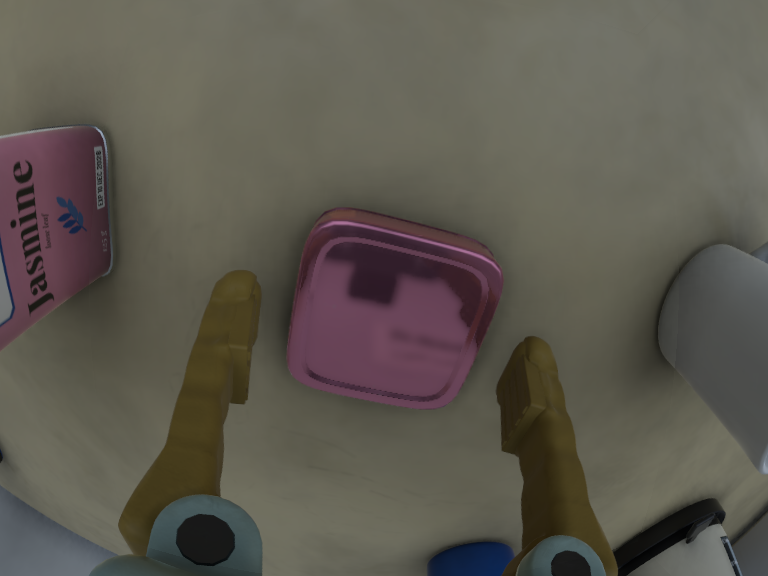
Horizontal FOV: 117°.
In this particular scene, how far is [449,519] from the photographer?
0.750ft

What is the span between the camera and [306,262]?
0.13 metres

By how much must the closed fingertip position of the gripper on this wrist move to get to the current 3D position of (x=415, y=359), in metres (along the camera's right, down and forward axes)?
(0.011, 0.010, 0.015)

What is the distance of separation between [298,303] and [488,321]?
7.3 cm

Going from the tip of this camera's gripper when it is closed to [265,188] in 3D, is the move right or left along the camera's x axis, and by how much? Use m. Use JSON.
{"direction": "left", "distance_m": 0.048}

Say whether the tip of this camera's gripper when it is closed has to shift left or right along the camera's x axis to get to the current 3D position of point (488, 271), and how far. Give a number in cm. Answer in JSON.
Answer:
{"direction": "right", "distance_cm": 3.7}

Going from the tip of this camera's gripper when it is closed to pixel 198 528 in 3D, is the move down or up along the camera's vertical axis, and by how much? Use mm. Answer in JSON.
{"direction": "down", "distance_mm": 18}

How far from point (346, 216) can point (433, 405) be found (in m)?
0.09

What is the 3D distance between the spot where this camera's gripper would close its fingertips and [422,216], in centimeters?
4.9

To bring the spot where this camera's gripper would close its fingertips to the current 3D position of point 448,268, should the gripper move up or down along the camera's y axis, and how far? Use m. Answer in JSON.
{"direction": "up", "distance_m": 0.026}

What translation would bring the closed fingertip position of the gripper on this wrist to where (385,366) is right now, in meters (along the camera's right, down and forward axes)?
(-0.001, 0.013, 0.017)

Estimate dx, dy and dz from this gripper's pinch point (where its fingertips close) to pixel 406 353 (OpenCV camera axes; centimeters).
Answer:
(0.8, 0.7, 1.4)

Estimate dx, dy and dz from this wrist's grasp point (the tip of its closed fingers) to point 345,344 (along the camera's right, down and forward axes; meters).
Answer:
(-0.016, 0.004, 0.012)

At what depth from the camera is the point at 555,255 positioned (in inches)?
5.88

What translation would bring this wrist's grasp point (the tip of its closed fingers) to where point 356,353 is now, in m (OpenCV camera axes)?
(-0.012, 0.007, 0.014)

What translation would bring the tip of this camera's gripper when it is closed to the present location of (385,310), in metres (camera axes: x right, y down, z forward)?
(-0.001, -0.010, 0.006)

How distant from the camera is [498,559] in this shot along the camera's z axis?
0.742 feet

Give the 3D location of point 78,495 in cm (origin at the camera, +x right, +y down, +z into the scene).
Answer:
(-31.0, 21.1, 24.9)

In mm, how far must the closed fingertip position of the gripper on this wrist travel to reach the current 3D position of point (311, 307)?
31

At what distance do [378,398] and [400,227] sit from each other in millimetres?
74
